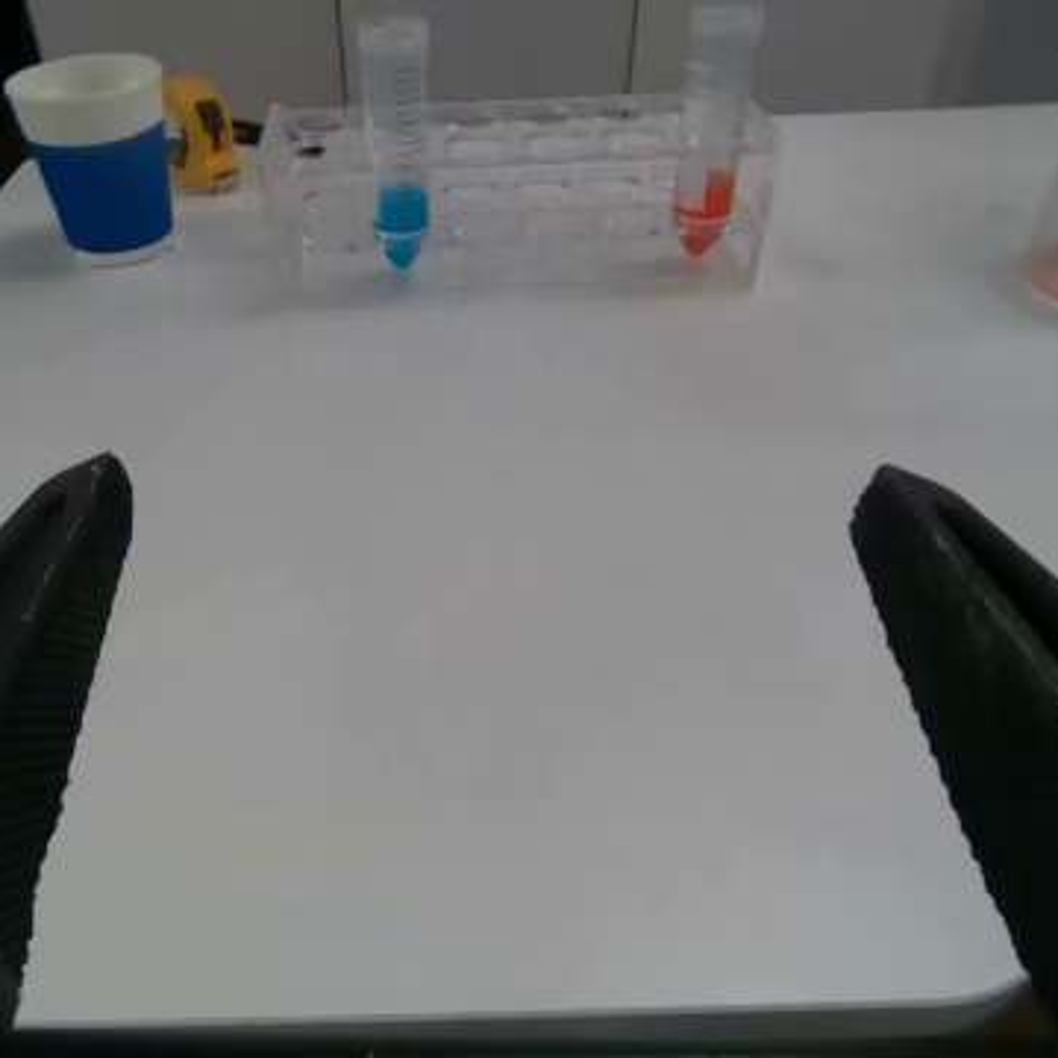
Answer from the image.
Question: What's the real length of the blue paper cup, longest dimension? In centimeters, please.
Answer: 10.6

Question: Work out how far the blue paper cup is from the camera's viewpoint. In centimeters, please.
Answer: 45.5

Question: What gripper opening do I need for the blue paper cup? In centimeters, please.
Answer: 6.3

